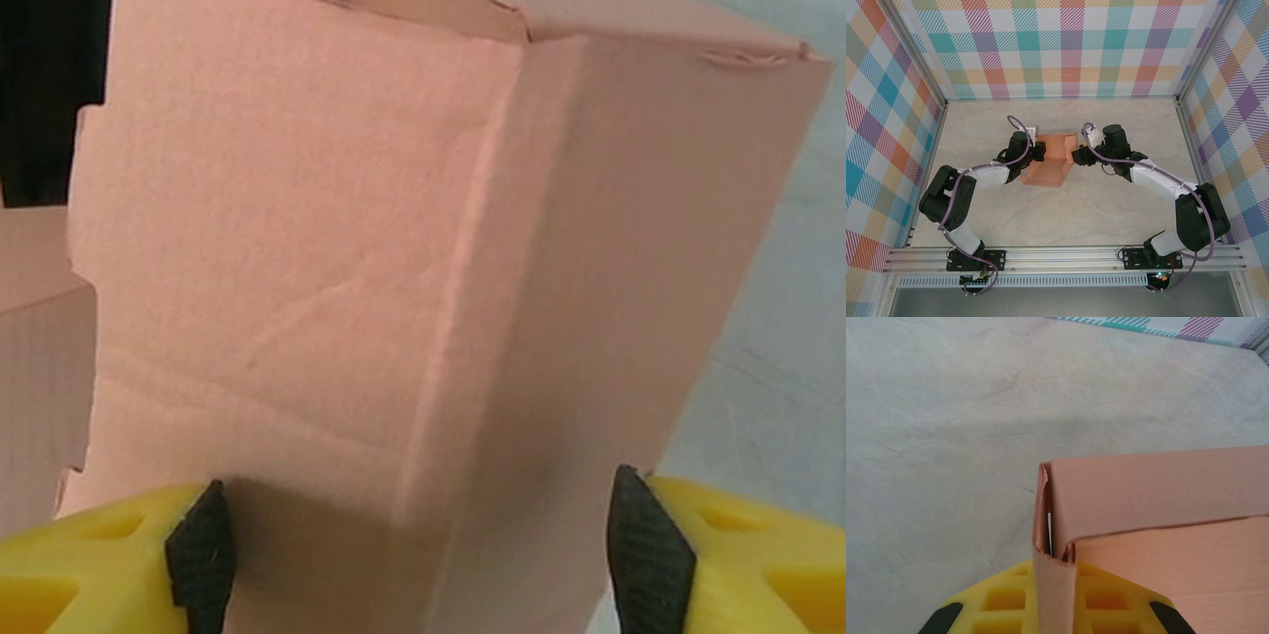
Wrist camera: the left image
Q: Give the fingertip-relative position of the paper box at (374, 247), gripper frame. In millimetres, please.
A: Roughly 5 millimetres to the left, 33 millimetres up and 4 millimetres forward.
